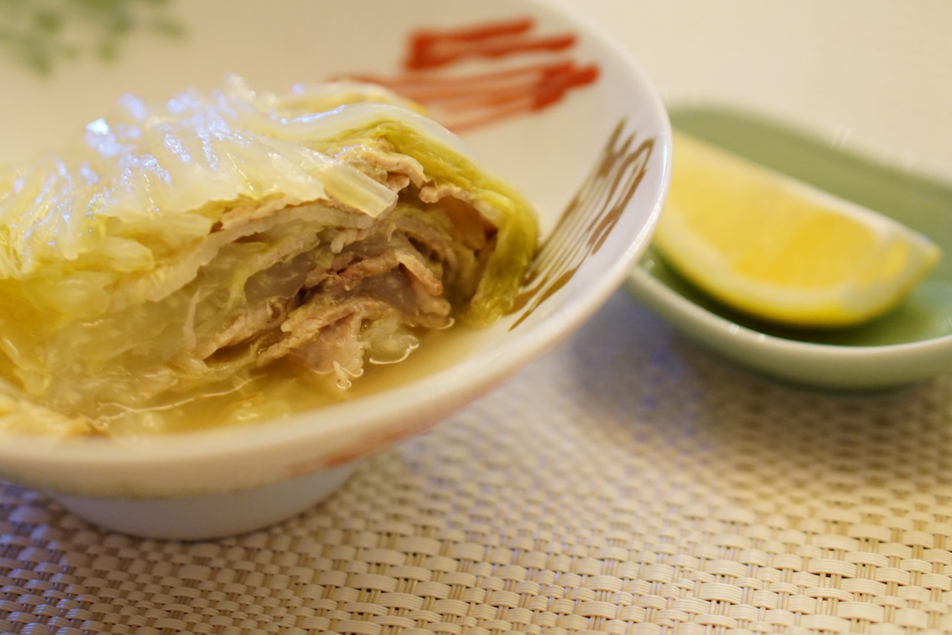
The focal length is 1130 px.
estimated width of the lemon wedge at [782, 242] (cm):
2.9
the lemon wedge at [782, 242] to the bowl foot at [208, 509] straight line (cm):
13.1
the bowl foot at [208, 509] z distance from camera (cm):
17.0
